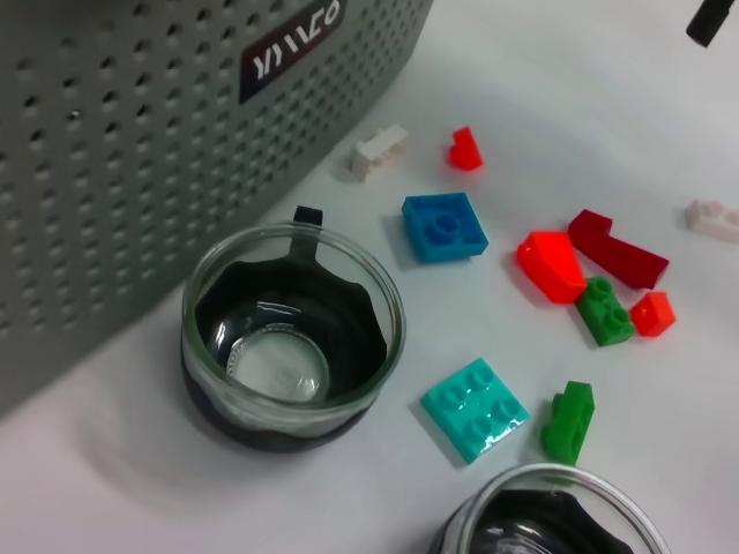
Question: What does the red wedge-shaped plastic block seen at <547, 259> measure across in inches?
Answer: 0.9 in

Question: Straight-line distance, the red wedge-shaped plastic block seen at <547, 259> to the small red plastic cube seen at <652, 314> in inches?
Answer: 2.1 in

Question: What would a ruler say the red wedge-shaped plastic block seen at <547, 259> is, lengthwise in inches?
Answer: 1.5 in

